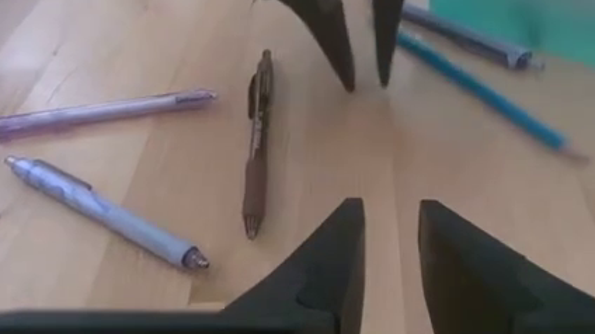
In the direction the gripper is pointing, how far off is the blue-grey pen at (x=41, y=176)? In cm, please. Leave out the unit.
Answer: 12.6
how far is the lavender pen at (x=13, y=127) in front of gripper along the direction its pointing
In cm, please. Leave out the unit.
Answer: 16.4
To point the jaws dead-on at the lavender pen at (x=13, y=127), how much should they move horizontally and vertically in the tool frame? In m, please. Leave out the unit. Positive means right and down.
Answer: [-0.212, 0.024]
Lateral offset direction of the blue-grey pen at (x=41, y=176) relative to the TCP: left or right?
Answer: left
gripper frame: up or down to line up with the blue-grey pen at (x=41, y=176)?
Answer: down
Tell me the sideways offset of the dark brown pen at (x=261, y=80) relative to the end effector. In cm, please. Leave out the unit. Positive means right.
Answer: -6.5
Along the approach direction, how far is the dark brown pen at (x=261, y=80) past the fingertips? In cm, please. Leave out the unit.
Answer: 19.1
